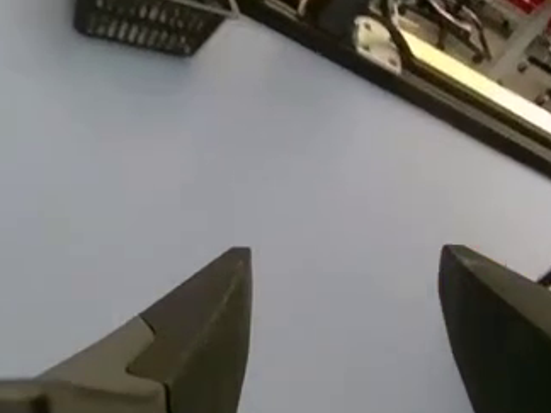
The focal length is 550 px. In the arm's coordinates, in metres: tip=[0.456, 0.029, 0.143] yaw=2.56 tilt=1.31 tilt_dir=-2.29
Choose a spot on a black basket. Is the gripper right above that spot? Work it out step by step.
Black basket: at (155, 2)
Where the gripper would land: below the picture
Error right in the picture ≈ -0.068 m
Error up in the picture ≈ 0.284 m
Picture right, in the arm's axes = (cos(yaw), sin(yaw)) = (cos(2.56), sin(2.56)) = (-0.836, 0.549)
Picture up, in the arm's axes = (-sin(yaw), cos(yaw)) = (-0.549, -0.836)
Move = error right · picture right + error up · picture up = -0.068 · (-0.836, 0.549) + 0.284 · (-0.549, -0.836) = (-0.099, -0.275) m
New position = tip + move = (0.456, 0.029) + (-0.099, -0.275) = (0.357, -0.246) m
Distance to move = √((-0.099)² + (-0.275)²) = 0.292 m
Lined up (within 0.02 m)? 0.292 ≥ 0.02, so no
